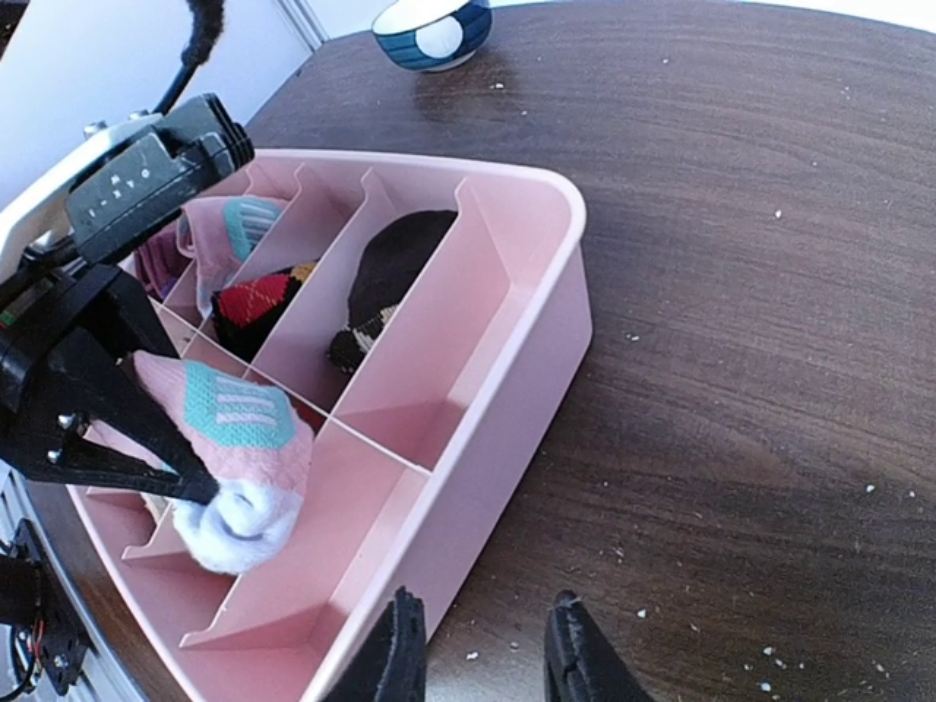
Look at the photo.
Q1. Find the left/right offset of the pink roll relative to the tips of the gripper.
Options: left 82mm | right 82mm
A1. left 82mm

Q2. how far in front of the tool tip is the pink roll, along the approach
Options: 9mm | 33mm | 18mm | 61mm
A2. 61mm

